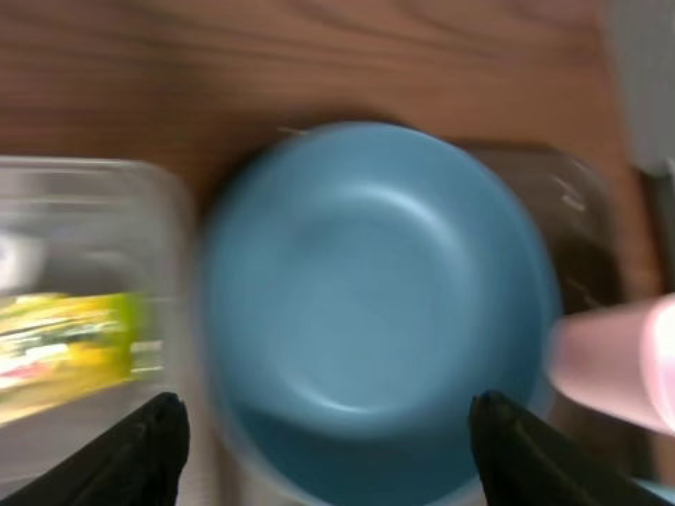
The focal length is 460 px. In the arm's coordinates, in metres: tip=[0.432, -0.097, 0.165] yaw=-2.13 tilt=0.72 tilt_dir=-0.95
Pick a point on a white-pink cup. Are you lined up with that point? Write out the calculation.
White-pink cup: pixel (651, 364)
Spot straight below the gripper: (230, 373)
Error right in the image: about 0.209 m
Error up in the image: about 0.005 m
Image right, in the arm's axes = (cos(yaw), sin(yaw)) = (cos(-2.13), sin(-2.13)) = (-0.531, -0.848)
Image up, in the arm's axes = (-sin(yaw), cos(yaw)) = (0.848, -0.531)
Move = error right * image right + error up * image up = 0.209 * (-0.531, -0.848) + 0.005 * (0.848, -0.531) = (-0.107, -0.180) m
Goal = tip + move = (0.432, -0.097) + (-0.107, -0.180) = (0.325, -0.277) m
Length of the move = sqrt((-0.107)^2 + (-0.180)^2) = 0.209 m
Lined up (within 0.02 m)? 0.209 >= 0.02, so no
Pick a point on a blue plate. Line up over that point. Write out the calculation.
Blue plate: pixel (380, 294)
Spot straight below the gripper: (230, 373)
Error right in the image: about 0.093 m
Error up in the image: about 0.045 m
Image right, in the arm's axes = (cos(yaw), sin(yaw)) = (cos(-2.13), sin(-2.13)) = (-0.531, -0.848)
Image up, in the arm's axes = (-sin(yaw), cos(yaw)) = (0.848, -0.531)
Move = error right * image right + error up * image up = 0.093 * (-0.531, -0.848) + 0.045 * (0.848, -0.531) = (-0.011, -0.103) m
Goal = tip + move = (0.432, -0.097) + (-0.011, -0.103) = (0.421, -0.200) m
Length of the move = sqrt((-0.011)^2 + (-0.103)^2) = 0.104 m
Lined up before the move (within 0.02 m)? 0.104 >= 0.02, so no
